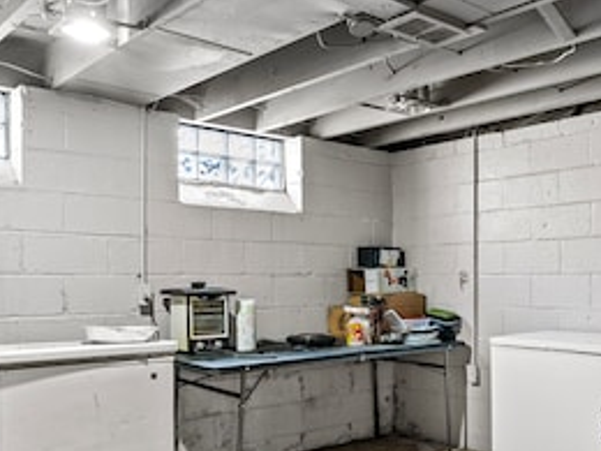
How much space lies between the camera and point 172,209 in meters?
4.18

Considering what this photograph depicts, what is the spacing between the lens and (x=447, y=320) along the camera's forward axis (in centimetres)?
451

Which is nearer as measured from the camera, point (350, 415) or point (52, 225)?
point (52, 225)

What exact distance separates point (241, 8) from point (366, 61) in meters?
0.72

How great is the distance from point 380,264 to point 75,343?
218 centimetres

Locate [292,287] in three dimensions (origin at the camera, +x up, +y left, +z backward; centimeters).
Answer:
(-44, 3, -464)

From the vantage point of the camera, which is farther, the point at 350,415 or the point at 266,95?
the point at 350,415

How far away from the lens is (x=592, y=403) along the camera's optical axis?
312 cm

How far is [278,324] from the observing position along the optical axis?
455cm

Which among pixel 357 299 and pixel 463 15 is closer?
pixel 463 15

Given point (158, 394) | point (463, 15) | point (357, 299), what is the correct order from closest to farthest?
1. point (463, 15)
2. point (158, 394)
3. point (357, 299)

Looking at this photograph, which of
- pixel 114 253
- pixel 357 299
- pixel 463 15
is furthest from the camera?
pixel 357 299

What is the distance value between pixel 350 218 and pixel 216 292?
1412 mm

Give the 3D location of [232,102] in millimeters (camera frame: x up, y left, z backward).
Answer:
(676, 352, -3978)

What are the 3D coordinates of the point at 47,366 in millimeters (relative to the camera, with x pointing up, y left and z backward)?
(-633, 1084, -3108)

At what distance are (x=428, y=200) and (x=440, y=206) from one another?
128 mm

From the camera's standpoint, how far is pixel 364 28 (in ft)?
8.37

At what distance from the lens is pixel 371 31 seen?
2563mm

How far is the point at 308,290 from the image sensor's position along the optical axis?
472cm

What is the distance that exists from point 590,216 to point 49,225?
3014mm

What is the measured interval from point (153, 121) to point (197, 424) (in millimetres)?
1833

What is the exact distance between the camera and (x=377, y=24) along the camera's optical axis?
2.53 m

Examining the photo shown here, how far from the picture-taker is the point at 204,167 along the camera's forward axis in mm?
4556
